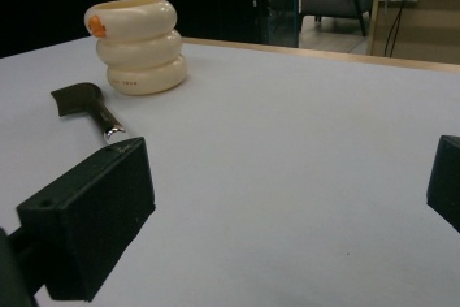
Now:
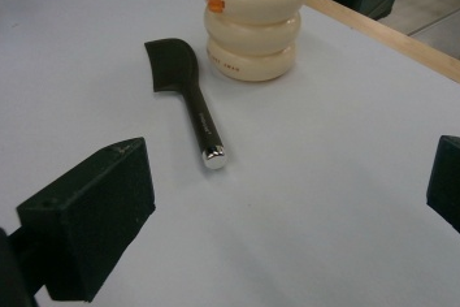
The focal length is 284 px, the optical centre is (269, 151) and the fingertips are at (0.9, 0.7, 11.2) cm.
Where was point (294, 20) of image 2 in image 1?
[174, 37]
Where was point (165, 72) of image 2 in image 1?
[70, 103]
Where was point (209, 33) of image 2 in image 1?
[106, 63]
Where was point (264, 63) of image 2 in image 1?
[158, 73]
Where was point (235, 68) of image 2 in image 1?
[133, 82]
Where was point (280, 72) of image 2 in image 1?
[176, 80]
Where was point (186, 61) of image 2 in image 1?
[90, 92]
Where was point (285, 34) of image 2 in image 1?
[169, 46]
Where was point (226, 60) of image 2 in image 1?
[124, 78]
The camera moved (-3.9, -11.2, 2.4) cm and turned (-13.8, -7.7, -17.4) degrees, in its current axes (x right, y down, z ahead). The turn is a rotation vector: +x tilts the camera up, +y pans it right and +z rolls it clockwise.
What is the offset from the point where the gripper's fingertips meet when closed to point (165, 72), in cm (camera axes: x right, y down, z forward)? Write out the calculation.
In image 1: (70, 103)
Lens distortion: small
Corrected for the turn = (70, 103) rotated by (13.8, 7.7, 17.4) degrees = (140, -19)
Disparity in y = -19 - 72 = -91 px
Pixels from centre = -19 - 151 = -170 px
Depth = (focal length × move down - pixels from centre × move ahead) / disparity = (284 × (-11.2) - (-170) × 2.4) / (-91) = (-3180.8 - (-408)) / (-91) = -2772.8 / (-91) = 30.5 cm
Right of the camera ≈ -11.2 cm
Down from the camera ≈ -8.6 cm
From the fingertips = (right, down, depth) - fingertips = (-11.2, -8.6, 30.5) - (0.9, 0.7, 11.2) = (-12.1, -9.3, 19.3) cm
Between the fingers? no
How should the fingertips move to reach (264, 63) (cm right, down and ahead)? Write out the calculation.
In image 1: (158, 73)
Lens distortion: small
Corrected for the turn = (158, 73) rotated by (13.8, 7.7, 17.4) degrees = (230, -29)
Disparity in y = -29 - 63 = -92 px
Pixels from centre = -29 - 151 = -180 px
Depth = (focal length × move down - pixels from centre × move ahead) / disparity = (284 × (-11.2) - (-180) × 2.4) / (-92) = (-3180.8 - (-432)) / (-92) = -2748.8 / (-92) = 29.9 cm
Right of the camera ≈ -0.6 cm
Down from the camera ≈ -9.4 cm
From the fingertips = (right, down, depth) - fingertips = (-0.6, -9.4, 29.9) - (0.9, 0.7, 11.2) = (-1.5, -10.1, 18.7) cm
Between the fingers? no
